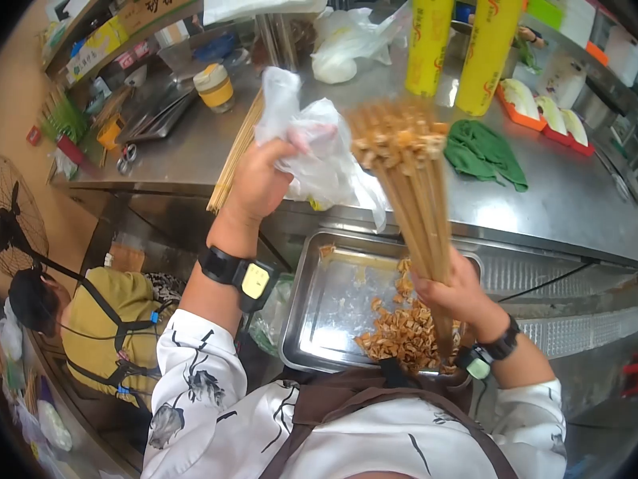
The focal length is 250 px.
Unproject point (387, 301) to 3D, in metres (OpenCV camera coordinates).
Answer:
(0.139, 0.127, 0.478)

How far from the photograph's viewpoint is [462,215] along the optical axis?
0.363 metres

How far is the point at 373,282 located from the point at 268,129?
37.8cm

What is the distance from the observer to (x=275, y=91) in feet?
0.651

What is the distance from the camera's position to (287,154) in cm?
25.1

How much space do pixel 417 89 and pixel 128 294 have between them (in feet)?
3.015

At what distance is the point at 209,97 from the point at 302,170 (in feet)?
1.365

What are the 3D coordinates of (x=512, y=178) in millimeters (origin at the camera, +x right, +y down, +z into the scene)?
(388, -121, 368)

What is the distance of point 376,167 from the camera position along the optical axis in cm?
20.2

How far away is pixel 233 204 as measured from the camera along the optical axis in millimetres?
255

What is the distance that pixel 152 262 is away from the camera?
4.227ft

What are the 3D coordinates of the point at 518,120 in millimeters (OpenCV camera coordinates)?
(511, -302, 415)

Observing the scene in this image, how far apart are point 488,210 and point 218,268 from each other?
0.436 metres

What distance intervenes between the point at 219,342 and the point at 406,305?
1.191 feet

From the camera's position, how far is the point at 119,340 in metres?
0.401

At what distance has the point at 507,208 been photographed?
1.160 feet

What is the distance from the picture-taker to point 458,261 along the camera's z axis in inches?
10.18
